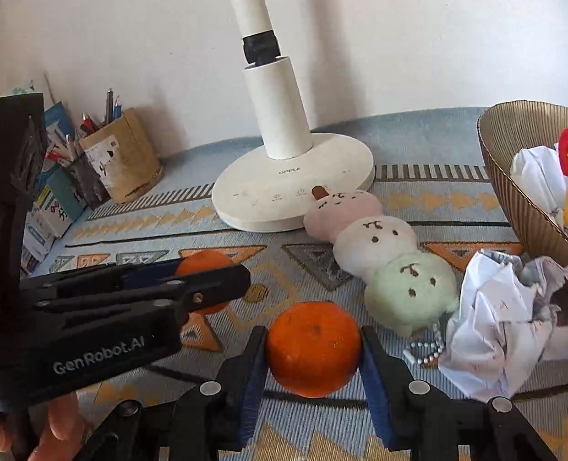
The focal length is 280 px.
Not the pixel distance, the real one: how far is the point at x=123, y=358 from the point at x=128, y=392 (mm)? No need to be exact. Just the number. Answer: 119
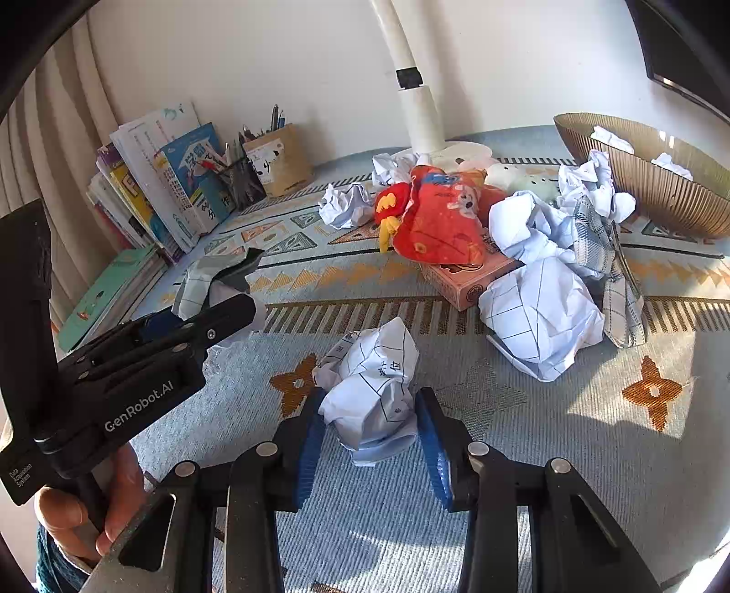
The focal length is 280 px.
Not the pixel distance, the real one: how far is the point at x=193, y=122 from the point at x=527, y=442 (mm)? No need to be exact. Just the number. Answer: 723
